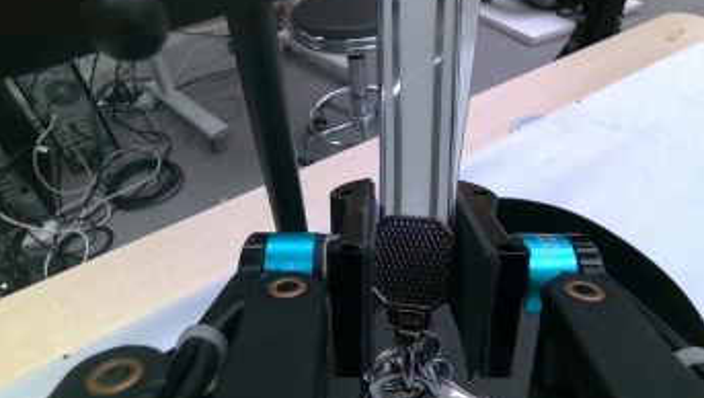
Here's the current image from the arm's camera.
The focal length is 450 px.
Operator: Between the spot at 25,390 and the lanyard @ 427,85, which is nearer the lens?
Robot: Looks like the lanyard @ 427,85.
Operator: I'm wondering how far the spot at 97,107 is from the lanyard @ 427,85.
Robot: That's roughly 1520 mm.
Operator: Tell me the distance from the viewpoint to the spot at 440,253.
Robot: Maybe 91 mm.
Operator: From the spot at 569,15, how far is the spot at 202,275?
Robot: Looks like 2198 mm.
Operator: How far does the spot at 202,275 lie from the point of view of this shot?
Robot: Its depth is about 287 mm.
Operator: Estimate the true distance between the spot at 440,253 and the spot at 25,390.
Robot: Somewhere around 236 mm.
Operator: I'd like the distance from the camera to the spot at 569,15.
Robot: About 1981 mm from the camera.
